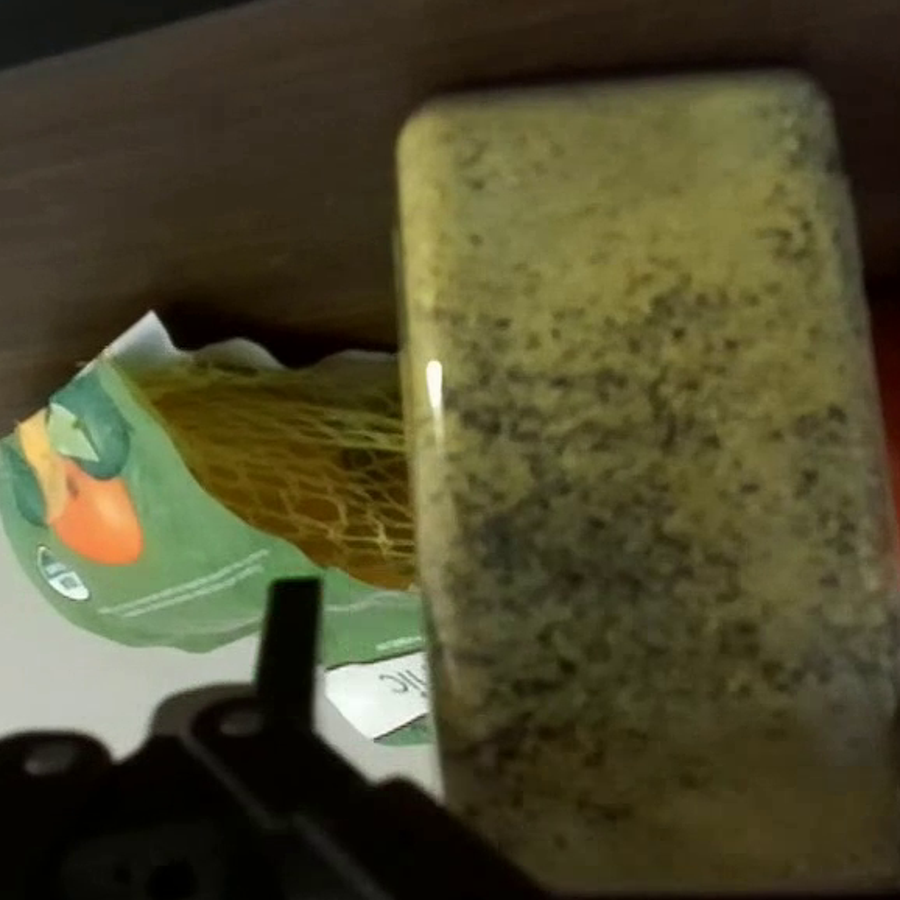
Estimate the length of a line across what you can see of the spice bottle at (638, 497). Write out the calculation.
Real span ≈ 5.8 cm
Edges: (415, 520), (887, 472)
Apparent span = √((887 - 415)² + (520 - 472)²) = 474 px
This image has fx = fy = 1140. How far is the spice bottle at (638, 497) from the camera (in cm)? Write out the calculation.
Depth = focal length × real span / apparent span = 1140 × 5.8 / 474 = 13.9 cm
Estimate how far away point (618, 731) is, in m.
0.14
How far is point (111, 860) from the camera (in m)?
0.11
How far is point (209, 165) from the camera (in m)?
0.17
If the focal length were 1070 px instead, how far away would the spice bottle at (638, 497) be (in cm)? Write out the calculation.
Depth = focal length × real span / apparent span = 1070 × 5.8 / 474 = 13.1 cm
